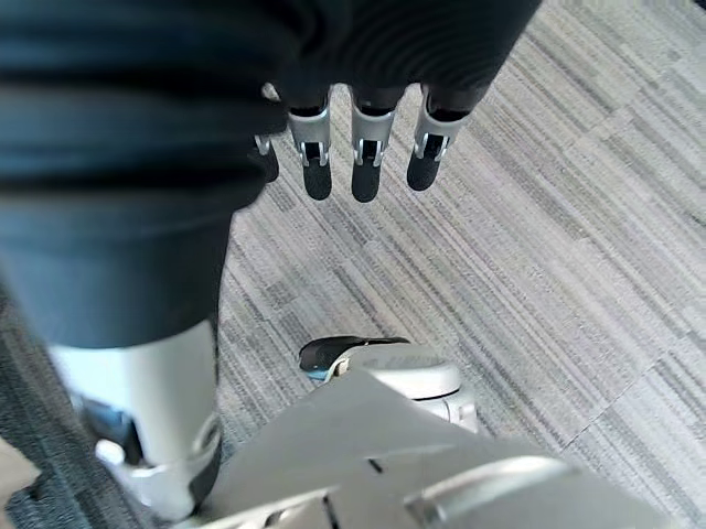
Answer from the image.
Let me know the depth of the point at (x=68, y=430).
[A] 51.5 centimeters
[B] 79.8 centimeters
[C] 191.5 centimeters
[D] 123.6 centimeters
[A]
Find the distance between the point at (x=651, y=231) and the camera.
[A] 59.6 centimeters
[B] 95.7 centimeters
[A]
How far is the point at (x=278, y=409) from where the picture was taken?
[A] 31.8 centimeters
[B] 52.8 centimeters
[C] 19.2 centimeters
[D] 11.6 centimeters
[B]
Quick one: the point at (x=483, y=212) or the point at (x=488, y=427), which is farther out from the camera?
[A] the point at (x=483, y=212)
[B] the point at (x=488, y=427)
[A]
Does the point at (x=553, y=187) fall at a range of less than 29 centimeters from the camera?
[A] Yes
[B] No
[B]
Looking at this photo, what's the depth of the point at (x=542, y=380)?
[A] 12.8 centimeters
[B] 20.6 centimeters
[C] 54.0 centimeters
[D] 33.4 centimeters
[C]
